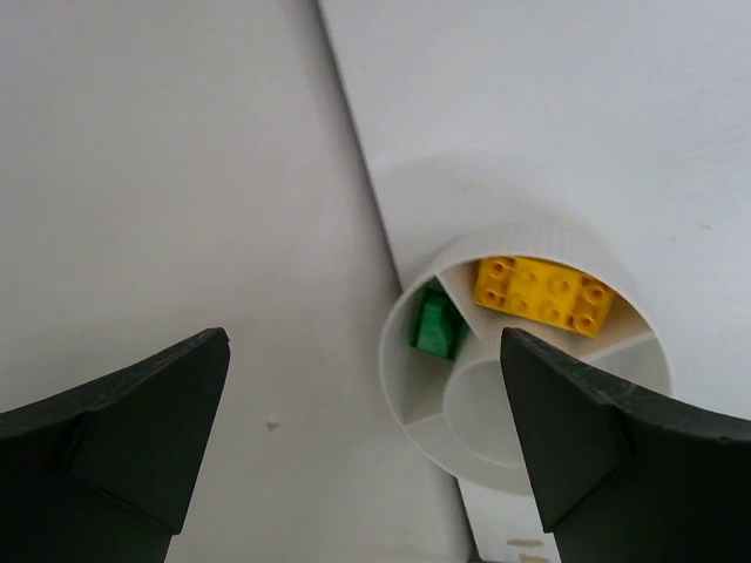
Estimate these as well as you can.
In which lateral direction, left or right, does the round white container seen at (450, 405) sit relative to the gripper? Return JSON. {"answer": "right"}
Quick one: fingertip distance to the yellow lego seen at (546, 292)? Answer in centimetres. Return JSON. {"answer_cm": 11.4}
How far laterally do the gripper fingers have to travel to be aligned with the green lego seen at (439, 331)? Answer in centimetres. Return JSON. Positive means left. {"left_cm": -4.1}
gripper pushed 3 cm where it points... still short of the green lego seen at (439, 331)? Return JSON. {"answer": true}
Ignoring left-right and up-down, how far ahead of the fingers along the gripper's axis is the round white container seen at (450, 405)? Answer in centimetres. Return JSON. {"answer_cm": 1.8}
